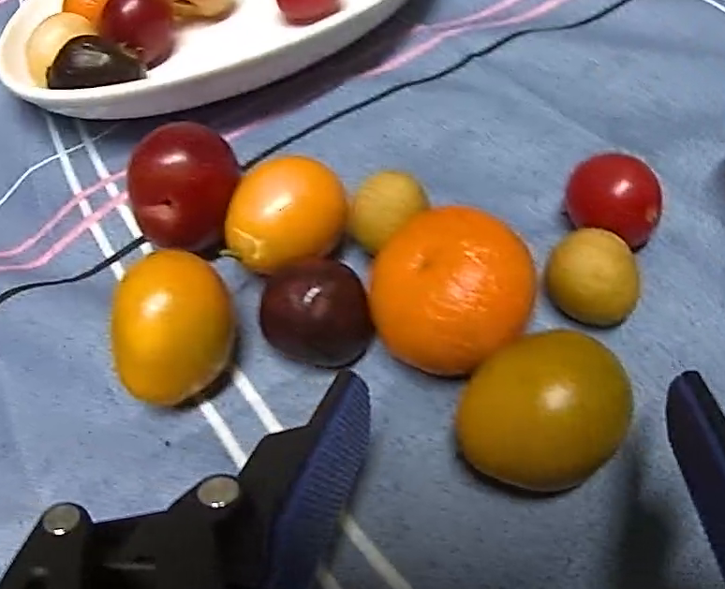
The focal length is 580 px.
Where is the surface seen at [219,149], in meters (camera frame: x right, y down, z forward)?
(-0.047, -0.044, 0.177)

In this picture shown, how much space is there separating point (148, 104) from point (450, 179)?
4.73 inches

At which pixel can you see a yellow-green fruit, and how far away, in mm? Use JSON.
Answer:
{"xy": [543, 408], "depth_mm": 116}

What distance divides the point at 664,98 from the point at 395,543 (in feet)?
0.65

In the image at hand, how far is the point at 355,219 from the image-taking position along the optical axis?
17.1cm

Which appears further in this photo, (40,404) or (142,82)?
(142,82)

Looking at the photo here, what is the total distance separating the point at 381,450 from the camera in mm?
148

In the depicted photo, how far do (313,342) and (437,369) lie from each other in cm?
3.4

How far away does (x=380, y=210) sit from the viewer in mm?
166

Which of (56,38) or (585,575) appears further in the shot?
(56,38)

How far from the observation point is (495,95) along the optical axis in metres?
0.21

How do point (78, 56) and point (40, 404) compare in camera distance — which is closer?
point (40, 404)

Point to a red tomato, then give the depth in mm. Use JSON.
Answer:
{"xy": [612, 198], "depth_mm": 156}

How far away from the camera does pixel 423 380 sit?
15.8 cm

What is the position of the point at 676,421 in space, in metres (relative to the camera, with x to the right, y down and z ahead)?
(0.057, 0.026, 0.095)

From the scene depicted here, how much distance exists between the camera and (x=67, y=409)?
0.17 metres

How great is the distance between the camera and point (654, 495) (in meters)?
0.13

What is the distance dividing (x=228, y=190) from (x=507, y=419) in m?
0.11

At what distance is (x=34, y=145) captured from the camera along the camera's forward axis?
0.775 ft
